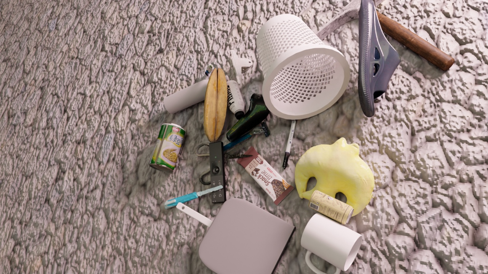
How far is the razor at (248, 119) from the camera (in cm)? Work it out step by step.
Opposite edges: (261, 95), (230, 141)
Real span parallel to the image plane: about 13.9 cm
Span in the image = sqrt((261 - 230)^2 + (141 - 95)^2) = 55 px
Focal length: about 350 px
Depth = focal length * real span / span in the image = 350 * 13.9 / 55 = 88.5 cm
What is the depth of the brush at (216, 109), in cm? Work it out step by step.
Opposite edges: (216, 68), (214, 141)
Real span parallel to the image plane: about 19.4 cm
Span in the image = sqrt((216 - 214)^2 + (141 - 68)^2) = 73 px
Depth = focal length * real span / span in the image = 350 * 19.4 / 73 = 93.0 cm
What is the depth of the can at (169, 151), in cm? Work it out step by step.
Opposite edges: (175, 124), (160, 170)
Real span parallel to the image plane: about 13.1 cm
Span in the image = sqrt((175 - 160)^2 + (170 - 124)^2) = 48 px
Depth = focal length * real span / span in the image = 350 * 13.1 / 48 = 95.5 cm
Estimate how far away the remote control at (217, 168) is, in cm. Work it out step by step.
Opposite edges: (216, 141), (218, 202)
Real span parallel to the image plane: about 14.9 cm
Span in the image = sqrt((218 - 216)^2 + (202 - 141)^2) = 61 px
Depth = focal length * real span / span in the image = 350 * 14.9 / 61 = 85.5 cm
